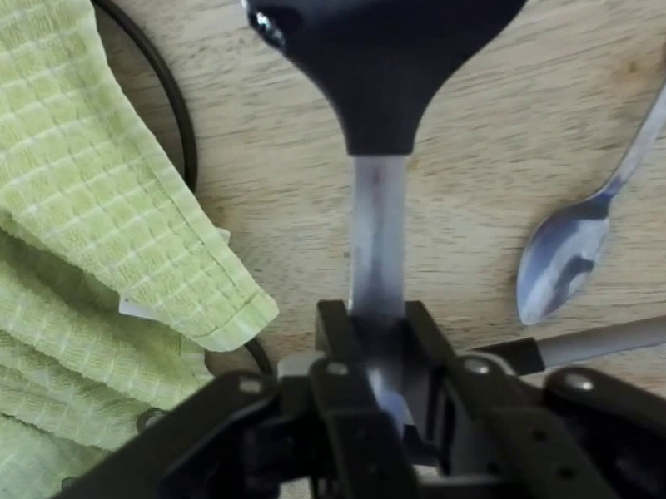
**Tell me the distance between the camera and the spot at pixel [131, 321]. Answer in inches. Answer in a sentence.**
The spot at pixel [131, 321] sits about 10 inches away.

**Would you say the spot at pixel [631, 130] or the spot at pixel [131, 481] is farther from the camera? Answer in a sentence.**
The spot at pixel [631, 130] sits farther back.

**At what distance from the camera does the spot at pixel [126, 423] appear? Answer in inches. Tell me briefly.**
About 11 inches.

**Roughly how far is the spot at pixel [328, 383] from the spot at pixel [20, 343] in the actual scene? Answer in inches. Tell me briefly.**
Roughly 6 inches.

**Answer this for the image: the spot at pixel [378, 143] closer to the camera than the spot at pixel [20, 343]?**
Yes

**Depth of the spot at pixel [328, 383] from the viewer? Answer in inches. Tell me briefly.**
Looks like 5 inches.

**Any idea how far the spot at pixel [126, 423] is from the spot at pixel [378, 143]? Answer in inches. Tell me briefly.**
Close to 8 inches.

